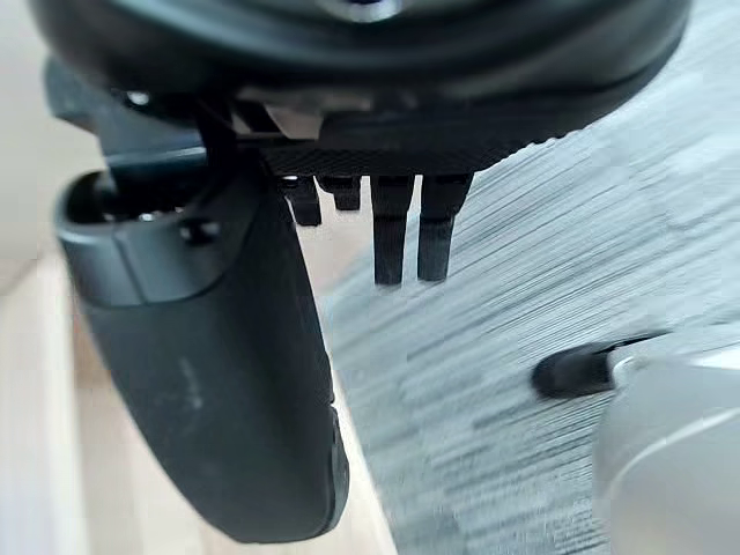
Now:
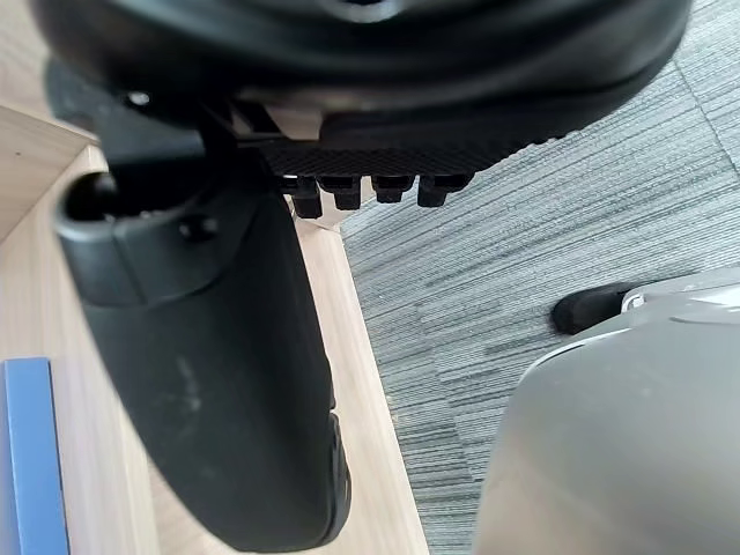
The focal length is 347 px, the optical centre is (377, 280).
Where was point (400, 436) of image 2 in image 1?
[394, 534]
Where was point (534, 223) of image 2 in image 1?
[505, 289]
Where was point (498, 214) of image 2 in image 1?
[470, 282]
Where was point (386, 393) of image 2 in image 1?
[375, 484]
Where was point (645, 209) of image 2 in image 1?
[603, 271]
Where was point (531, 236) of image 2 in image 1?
[503, 301]
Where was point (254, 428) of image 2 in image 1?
on the gripper
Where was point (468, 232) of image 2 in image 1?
[442, 302]
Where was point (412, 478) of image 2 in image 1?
out of view
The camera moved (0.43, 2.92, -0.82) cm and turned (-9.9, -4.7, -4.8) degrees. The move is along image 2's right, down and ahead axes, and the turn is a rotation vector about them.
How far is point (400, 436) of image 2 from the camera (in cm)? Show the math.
Same point in image 1: (394, 534)
Lens distortion: small
Without the rotation = (394, 534) rotated by (9.9, 4.7, 4.8) degrees = (403, 454)
Parallax in y = 454 − 436 = 18 px
Pixels from centre = 454 − 280 = 174 px
Depth = (focal length × move down − pixels from centre × move ahead) / parallax = (347 × 2.92 − 174 × (-0.82)) / 18 = (1013.24 − (-142.68)) / 18 = 1155.92 / 18 = 64.2 cm
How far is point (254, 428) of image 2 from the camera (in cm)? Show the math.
Same point in image 1: it moves with the camera, so can't triangulate
Depth by eye ≈ 6.7 cm
